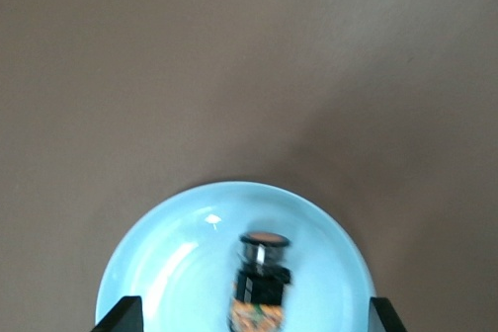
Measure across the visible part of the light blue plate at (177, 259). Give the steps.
True span ≈ 18.4 cm
Edges: (99, 294), (372, 294)
Span in the image = 372 - 99 = 273 px
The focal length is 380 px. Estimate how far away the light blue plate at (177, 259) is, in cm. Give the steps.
Distance = focal length · true span / span in the image = 380 · 18.4 / 273 = 25.6 cm
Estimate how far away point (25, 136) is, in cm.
26.6
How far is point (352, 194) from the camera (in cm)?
28.1
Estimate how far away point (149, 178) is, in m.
0.272
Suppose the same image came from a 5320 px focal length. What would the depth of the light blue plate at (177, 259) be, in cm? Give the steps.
Distance = focal length · true span / span in the image = 5320 · 18.4 / 273 = 358.6 cm
